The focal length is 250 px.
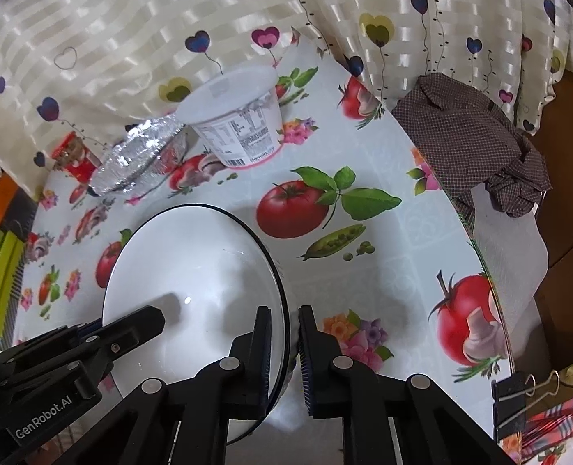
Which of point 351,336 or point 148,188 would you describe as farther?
point 148,188

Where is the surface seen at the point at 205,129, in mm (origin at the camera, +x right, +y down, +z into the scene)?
(-81, -104, 230)

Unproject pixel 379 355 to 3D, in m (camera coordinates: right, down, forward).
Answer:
(0.063, 0.082, 0.147)

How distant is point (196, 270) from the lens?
14.8 cm

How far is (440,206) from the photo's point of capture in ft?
0.59

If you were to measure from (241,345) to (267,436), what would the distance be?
0.11 metres

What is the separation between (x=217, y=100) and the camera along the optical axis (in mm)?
223

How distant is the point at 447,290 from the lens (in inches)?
6.07

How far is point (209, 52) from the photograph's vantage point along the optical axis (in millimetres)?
368

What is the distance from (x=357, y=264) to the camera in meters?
0.19

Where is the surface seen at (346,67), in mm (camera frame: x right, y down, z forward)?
(105, -292, 367)

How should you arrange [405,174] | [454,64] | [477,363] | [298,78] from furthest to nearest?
[454,64], [298,78], [405,174], [477,363]

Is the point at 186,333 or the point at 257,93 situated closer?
the point at 186,333

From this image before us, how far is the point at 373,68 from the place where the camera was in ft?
1.36

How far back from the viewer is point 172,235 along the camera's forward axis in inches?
5.33

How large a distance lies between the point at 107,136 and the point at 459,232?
2.212 ft

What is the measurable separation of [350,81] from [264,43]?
0.23m

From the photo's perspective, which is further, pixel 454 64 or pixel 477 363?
pixel 454 64

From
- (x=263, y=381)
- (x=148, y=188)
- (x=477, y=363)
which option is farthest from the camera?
(x=148, y=188)

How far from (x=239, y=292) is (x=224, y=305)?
0.048 ft

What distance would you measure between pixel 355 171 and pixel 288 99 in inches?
7.49

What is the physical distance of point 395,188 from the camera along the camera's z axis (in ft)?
0.68

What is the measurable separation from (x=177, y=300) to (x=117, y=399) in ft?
0.53
